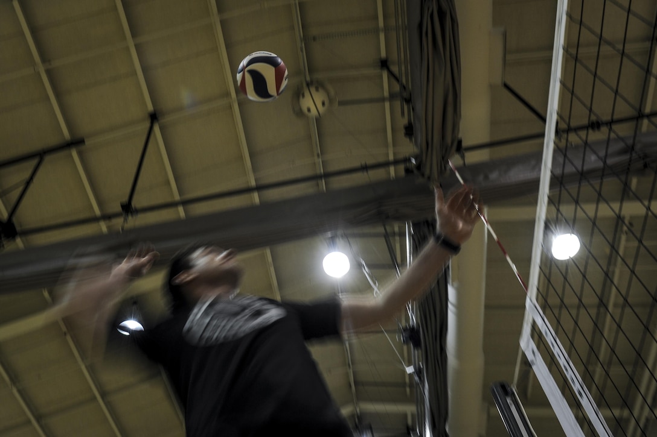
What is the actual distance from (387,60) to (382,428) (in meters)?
7.68

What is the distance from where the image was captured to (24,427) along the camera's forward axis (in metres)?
8.12

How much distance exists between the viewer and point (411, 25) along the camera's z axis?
371 centimetres

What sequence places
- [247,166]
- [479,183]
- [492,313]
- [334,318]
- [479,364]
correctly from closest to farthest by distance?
[334,318] → [479,183] → [479,364] → [247,166] → [492,313]

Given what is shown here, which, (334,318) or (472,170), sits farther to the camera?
(472,170)

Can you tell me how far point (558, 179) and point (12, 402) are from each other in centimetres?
808

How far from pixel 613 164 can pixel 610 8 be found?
8.53 feet

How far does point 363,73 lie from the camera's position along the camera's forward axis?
6.64m

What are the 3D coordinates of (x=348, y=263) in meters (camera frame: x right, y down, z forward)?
(0.22, 0.50, 5.86)

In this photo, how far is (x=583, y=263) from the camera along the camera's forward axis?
7594 millimetres

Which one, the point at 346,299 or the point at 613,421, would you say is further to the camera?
the point at 613,421

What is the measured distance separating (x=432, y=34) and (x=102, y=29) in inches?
160

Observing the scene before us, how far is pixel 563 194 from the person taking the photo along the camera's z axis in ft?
21.7

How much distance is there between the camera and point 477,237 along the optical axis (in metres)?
4.79

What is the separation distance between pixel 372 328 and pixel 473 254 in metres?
2.91

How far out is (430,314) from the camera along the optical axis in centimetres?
538

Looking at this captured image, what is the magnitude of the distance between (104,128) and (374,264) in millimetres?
4257

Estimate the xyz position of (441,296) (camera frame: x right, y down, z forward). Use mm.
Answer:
(1126, 781, 5227)

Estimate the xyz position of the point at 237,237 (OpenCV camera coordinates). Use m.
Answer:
(-0.80, 0.17, 4.65)

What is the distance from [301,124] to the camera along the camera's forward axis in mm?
6957

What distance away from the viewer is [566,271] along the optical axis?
23.5ft

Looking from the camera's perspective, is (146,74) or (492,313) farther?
(492,313)

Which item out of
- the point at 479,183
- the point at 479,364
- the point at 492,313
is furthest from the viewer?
the point at 492,313
